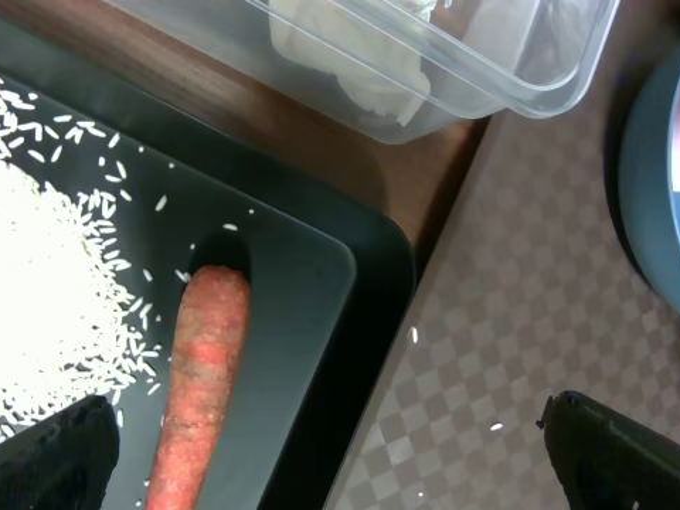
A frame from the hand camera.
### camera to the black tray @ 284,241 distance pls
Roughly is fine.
I'd estimate 21 cm.

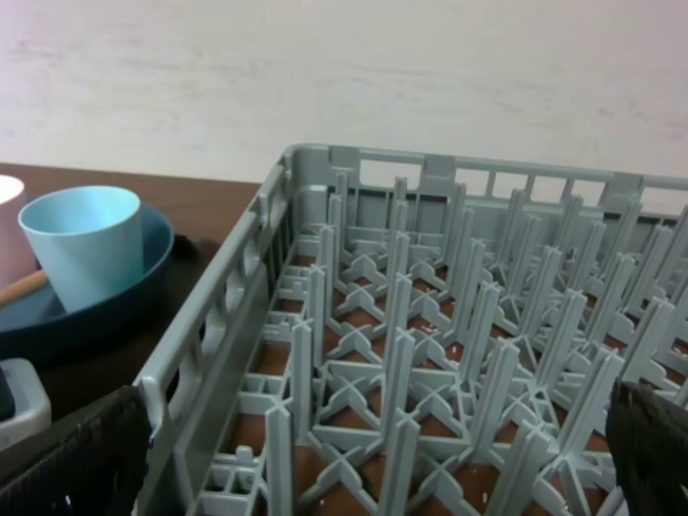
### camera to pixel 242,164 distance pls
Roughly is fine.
I'd estimate 61 cm.

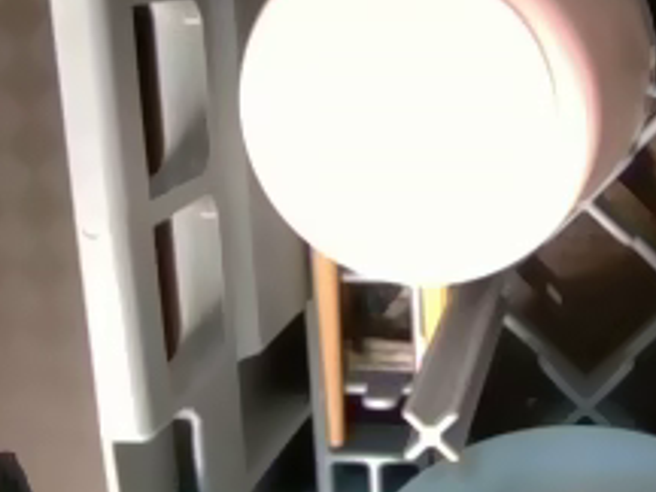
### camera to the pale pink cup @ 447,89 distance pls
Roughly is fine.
I'd estimate 14 cm.

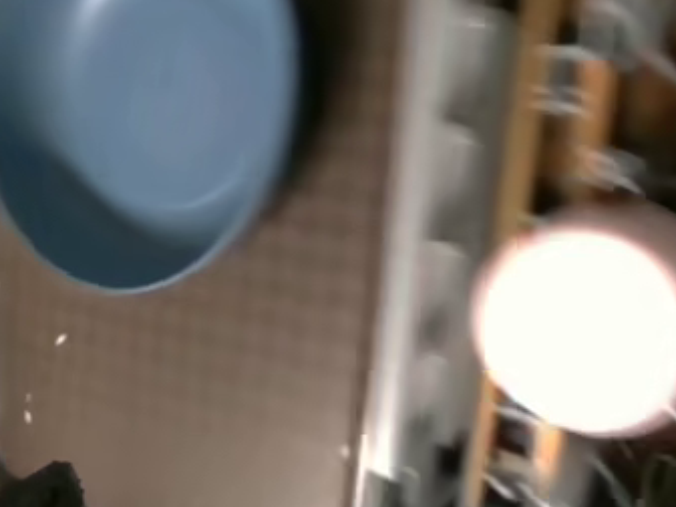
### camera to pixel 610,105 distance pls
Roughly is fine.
I'd estimate 26 cm.

